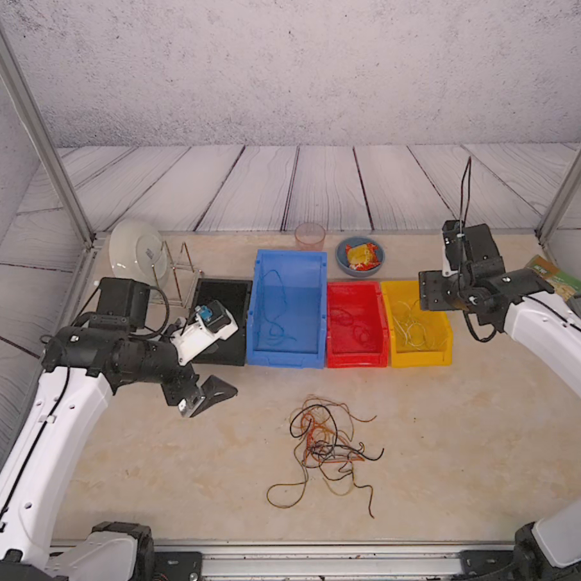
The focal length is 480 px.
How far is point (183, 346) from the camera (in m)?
0.662
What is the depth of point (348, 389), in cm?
95.4
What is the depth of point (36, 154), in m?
1.052
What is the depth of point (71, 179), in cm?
114.3
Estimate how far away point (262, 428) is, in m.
0.908
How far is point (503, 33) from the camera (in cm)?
89.7
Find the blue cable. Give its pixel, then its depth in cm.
(283, 290), 110.9 cm
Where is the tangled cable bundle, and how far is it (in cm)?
(322, 428), 88.2 cm
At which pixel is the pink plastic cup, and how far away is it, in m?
(312, 237), 1.153 m
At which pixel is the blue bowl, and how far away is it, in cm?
(353, 241), 116.2 cm
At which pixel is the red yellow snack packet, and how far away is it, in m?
(362, 256), 1.133 m
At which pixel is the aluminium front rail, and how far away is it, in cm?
(401, 579), 75.6 cm
